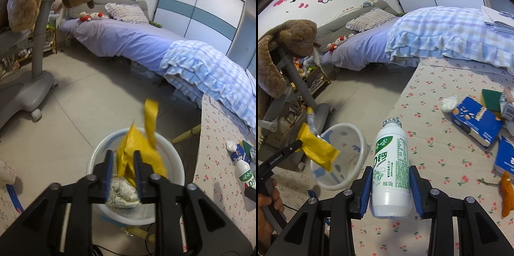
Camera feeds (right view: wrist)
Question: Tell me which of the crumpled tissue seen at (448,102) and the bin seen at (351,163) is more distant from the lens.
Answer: The bin, it's more distant.

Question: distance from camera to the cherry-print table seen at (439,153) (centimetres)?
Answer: 19 cm.

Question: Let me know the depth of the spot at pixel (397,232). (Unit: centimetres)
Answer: About 14 cm from the camera.

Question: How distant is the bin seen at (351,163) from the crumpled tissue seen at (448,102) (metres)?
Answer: Looks like 0.41 m.

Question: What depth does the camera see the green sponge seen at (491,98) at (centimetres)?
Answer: Roughly 17 cm.

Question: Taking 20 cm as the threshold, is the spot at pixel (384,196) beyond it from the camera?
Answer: No.

